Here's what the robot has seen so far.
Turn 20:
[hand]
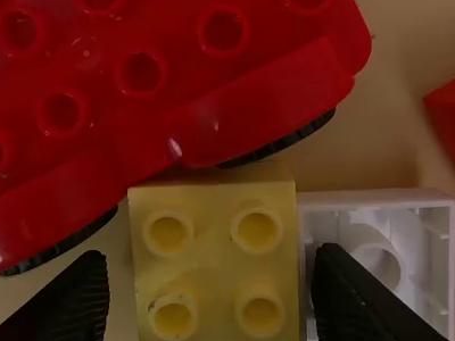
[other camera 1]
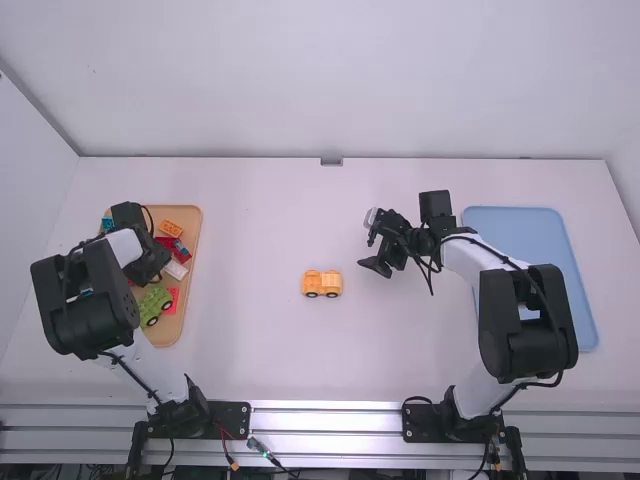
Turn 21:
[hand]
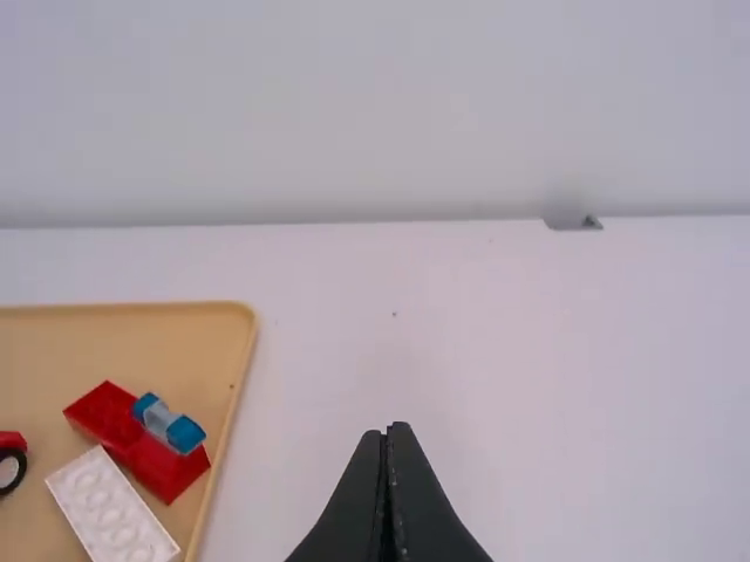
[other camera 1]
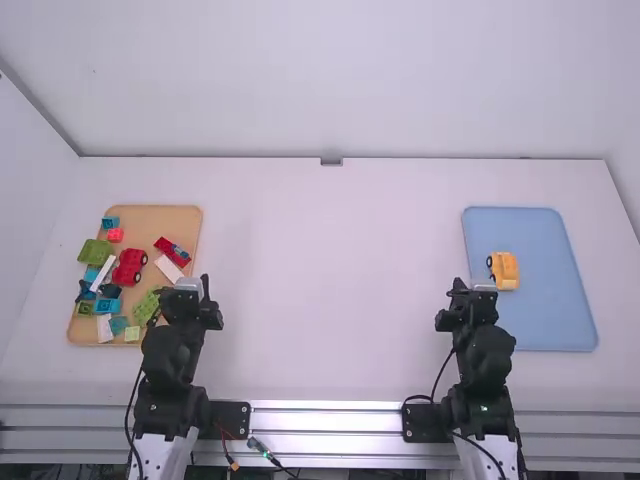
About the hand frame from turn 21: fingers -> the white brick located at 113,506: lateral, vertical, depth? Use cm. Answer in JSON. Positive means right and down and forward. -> {"right_cm": -14.8, "down_cm": 14.4, "forward_cm": 9.8}
